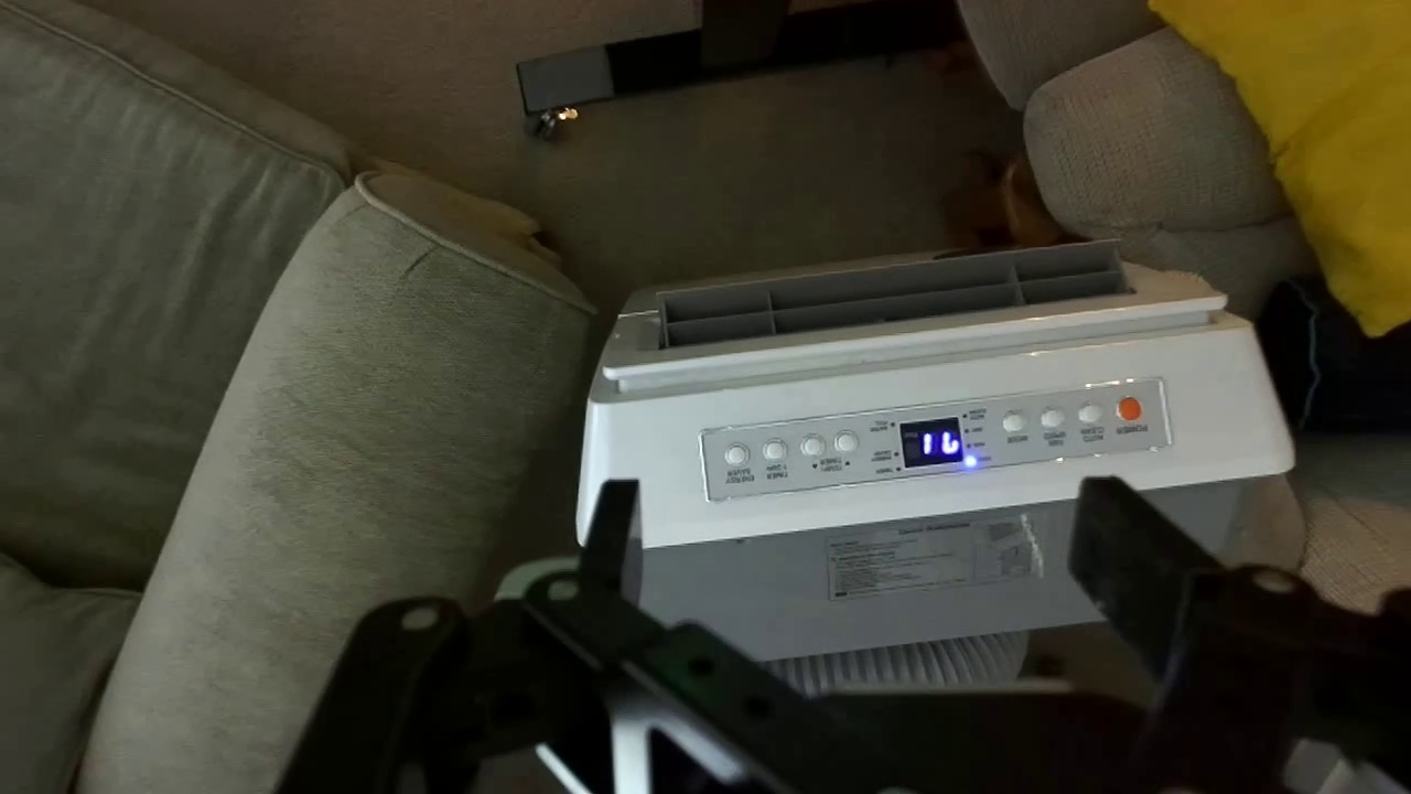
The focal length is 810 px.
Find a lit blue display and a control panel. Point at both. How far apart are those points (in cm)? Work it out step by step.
Lit blue display: at (930, 442), depth: about 53.8 cm
Control panel: at (866, 470), depth: about 53.9 cm
Offset across the image: about 4.6 cm
Depth offset = 53.9 - 53.8 = 0.1 cm
Total distance = sqrt(offset across the image^2 + depth offset^2) = sqrt(4.6^2 + 0.1^2) = 4.6 cm
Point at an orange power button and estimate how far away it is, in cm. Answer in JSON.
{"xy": [1127, 409], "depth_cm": 53.7}
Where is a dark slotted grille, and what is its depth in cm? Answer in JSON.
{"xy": [894, 299], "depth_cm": 59.8}
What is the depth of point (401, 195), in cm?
73.8
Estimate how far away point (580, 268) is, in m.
1.326
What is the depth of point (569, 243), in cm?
132.2
